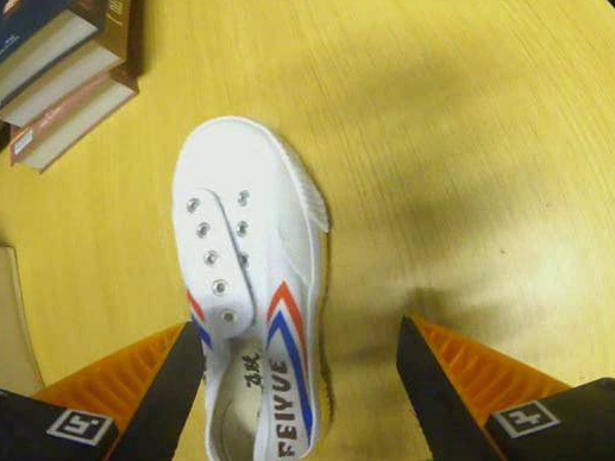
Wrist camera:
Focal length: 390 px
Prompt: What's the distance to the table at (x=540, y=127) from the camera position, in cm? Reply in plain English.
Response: The range from the camera to the table at (x=540, y=127) is 19.2cm.

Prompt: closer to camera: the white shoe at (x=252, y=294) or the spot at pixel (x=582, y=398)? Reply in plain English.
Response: Looking at the white shoe at (x=252, y=294) and the spot at pixel (x=582, y=398), the camera sits closer to the spot at pixel (x=582, y=398).

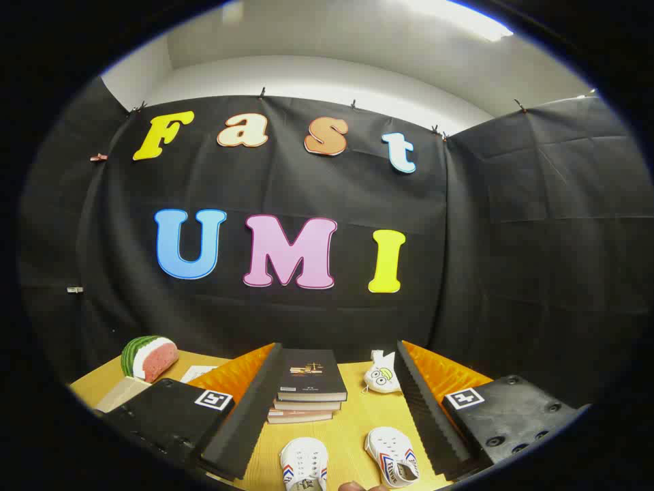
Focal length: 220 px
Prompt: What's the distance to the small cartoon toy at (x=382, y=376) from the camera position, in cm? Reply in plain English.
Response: The range from the camera to the small cartoon toy at (x=382, y=376) is 53.4cm.

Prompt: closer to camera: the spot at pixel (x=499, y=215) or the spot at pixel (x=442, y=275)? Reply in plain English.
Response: Looking at the spot at pixel (x=499, y=215) and the spot at pixel (x=442, y=275), the camera sits closer to the spot at pixel (x=499, y=215).

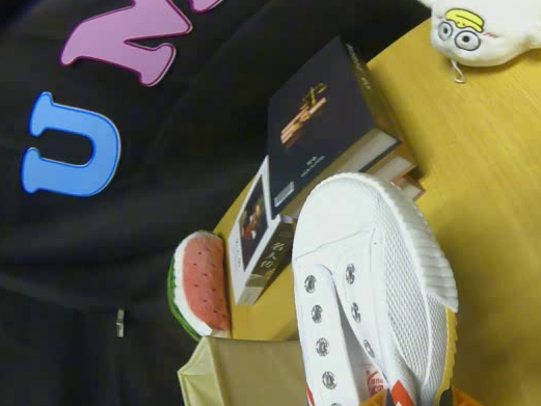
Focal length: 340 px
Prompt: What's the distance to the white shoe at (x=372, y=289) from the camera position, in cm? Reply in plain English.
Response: The range from the camera to the white shoe at (x=372, y=289) is 13.2cm.

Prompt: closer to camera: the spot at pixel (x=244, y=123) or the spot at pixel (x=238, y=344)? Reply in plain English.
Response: Looking at the spot at pixel (x=244, y=123) and the spot at pixel (x=238, y=344), the camera sits closer to the spot at pixel (x=238, y=344).

